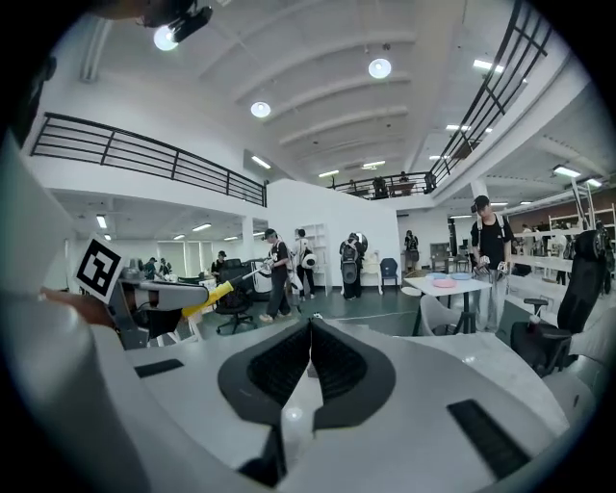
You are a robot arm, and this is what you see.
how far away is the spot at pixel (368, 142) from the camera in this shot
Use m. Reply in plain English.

I'd say 5.90 metres.

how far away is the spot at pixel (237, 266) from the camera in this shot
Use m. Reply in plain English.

I'd say 2.40 metres.

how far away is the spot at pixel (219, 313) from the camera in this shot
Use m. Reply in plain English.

I'd say 1.81 metres.

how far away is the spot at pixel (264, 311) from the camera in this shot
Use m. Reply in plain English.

I'd say 2.86 metres.

